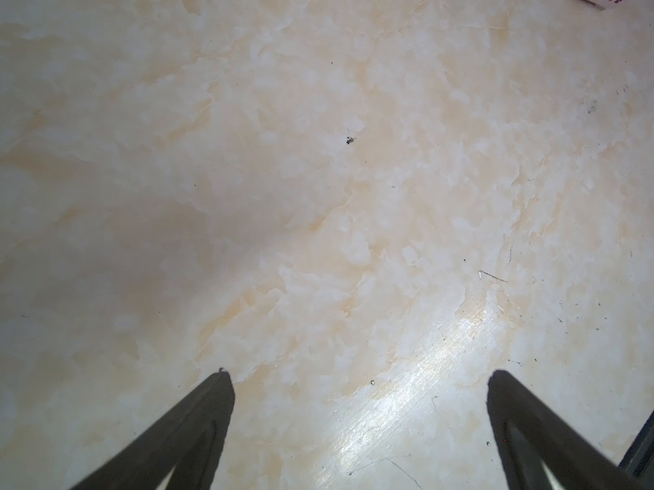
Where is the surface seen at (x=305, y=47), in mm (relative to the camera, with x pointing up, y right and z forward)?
(183, -19, 270)

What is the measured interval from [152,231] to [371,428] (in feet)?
0.764

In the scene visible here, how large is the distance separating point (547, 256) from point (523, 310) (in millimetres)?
66

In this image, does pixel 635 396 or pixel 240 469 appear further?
pixel 635 396

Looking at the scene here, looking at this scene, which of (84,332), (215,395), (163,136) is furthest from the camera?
(163,136)

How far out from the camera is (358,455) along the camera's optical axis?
0.228 metres

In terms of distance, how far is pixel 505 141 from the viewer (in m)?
0.288

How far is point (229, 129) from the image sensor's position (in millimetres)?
249

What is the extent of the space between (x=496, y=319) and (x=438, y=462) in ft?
0.432

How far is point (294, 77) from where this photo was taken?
10.38 inches

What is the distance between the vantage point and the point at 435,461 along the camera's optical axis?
0.770 ft

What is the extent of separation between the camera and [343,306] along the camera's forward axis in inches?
9.52

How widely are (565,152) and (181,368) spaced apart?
1.468 ft

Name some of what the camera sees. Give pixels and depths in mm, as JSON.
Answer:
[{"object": "bare marbled table", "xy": [343, 213], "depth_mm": 253}]

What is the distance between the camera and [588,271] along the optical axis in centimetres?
28.1

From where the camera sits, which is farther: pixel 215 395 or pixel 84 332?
pixel 84 332

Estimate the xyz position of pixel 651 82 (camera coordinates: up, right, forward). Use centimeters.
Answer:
(21.7, 46.4, 33.6)

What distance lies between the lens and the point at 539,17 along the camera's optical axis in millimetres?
321
